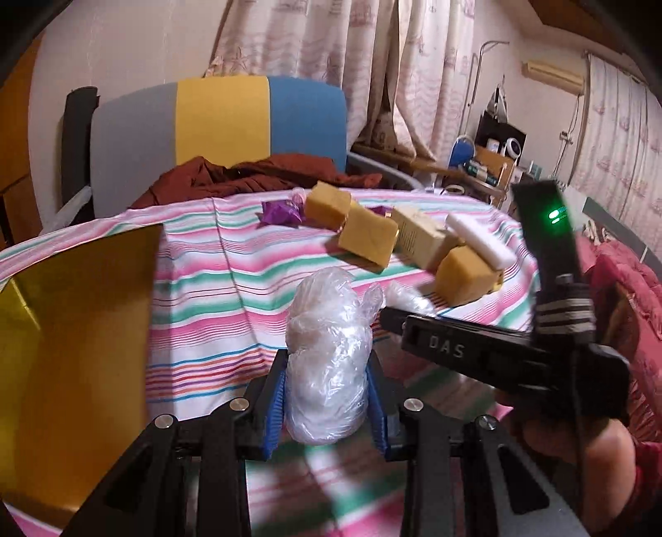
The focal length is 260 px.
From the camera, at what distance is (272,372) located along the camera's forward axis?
0.094 m

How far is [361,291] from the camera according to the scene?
0.831ft

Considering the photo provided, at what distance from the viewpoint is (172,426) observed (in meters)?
0.059

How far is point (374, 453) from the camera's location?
0.428 ft

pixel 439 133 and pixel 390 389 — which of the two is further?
pixel 439 133

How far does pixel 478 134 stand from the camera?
70.83 inches

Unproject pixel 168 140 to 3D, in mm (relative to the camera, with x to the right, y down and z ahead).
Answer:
(-569, -541, 678)

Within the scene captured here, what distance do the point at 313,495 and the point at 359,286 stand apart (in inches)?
7.74

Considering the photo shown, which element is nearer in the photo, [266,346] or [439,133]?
[266,346]

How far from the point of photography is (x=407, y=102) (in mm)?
1085

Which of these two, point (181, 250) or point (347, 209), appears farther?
point (347, 209)

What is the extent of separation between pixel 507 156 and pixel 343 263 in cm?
259.6

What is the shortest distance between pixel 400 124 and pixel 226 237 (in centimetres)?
124.4

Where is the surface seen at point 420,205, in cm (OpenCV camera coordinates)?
(22.0, -19.1, 53.5)

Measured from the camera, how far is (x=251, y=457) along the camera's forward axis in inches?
2.41

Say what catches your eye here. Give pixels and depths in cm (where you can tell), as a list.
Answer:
- open yellow box (83, 331)
- brown garment (248, 178): 54.5 cm

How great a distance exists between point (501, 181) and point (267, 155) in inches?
77.45

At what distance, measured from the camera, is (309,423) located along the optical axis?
0.088 meters
